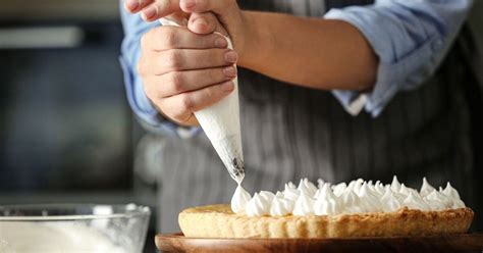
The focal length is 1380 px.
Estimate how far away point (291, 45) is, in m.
1.547
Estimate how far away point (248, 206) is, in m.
1.194
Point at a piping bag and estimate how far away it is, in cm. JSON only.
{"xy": [223, 123], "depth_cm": 125.8}
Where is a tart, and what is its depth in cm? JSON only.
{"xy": [333, 211], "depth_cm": 116.2}
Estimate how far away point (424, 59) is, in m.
1.773
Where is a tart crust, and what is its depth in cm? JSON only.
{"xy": [323, 224], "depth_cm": 111.6}
